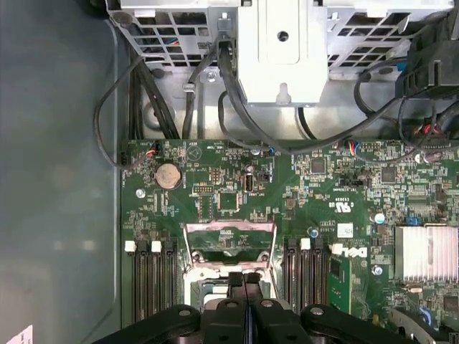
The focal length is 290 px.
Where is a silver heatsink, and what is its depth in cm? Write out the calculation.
Position in the image: (426, 250)
Opposite edges: (427, 226), (427, 280)
Span in the image = 280 - 226 = 54 px
Physical span ≈ 4.3 cm
Distance = focal length · physical span / span in the image = 290 · 4.3 / 54 = 23.1 cm
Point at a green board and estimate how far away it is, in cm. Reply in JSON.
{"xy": [324, 191], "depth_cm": 23.3}
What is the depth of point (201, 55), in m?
0.22
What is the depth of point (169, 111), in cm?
25.2
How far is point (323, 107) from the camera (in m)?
0.25
